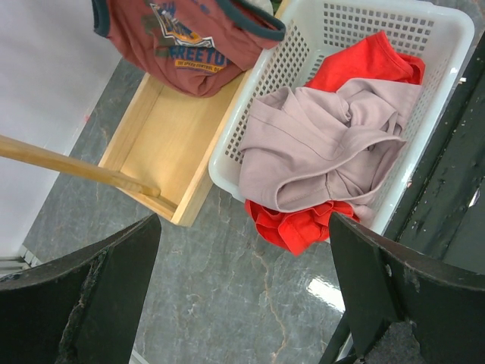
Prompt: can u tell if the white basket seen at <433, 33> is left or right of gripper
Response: right

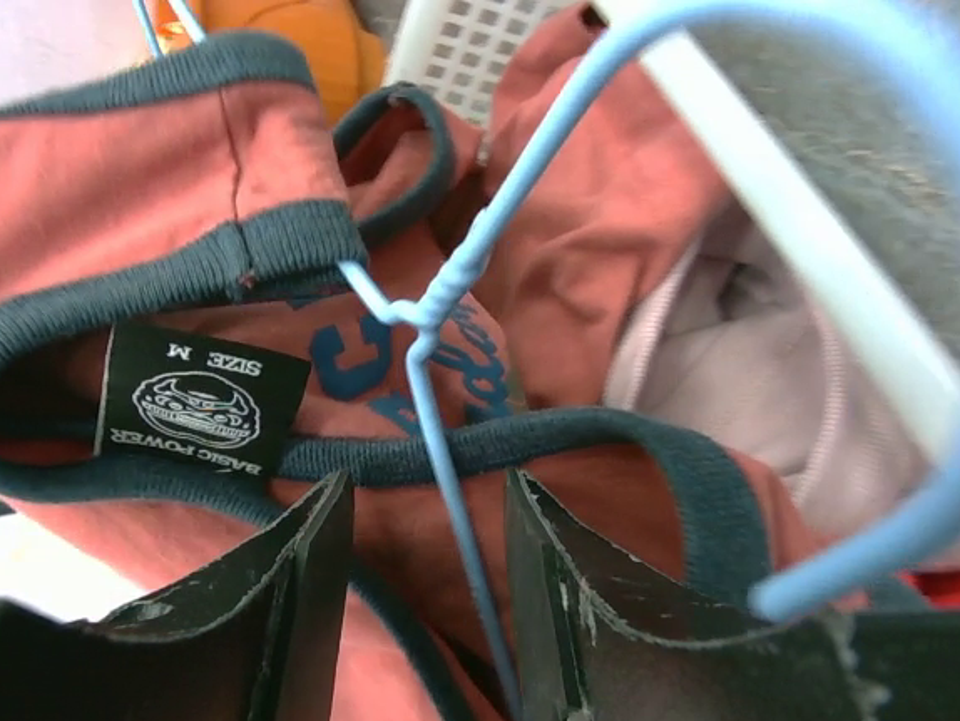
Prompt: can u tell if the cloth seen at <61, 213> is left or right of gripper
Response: left

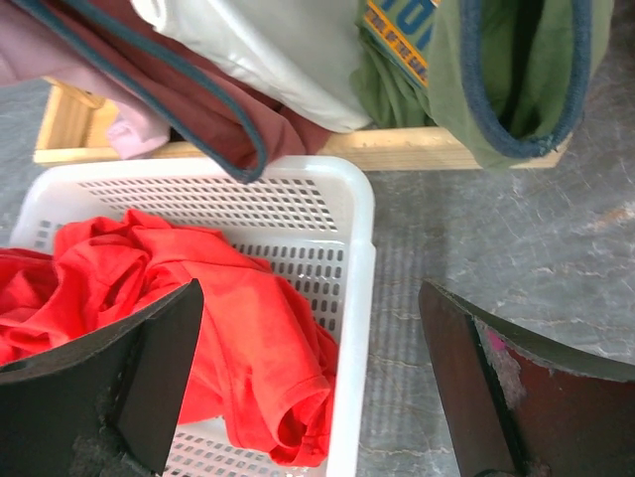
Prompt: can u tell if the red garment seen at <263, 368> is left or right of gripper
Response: left

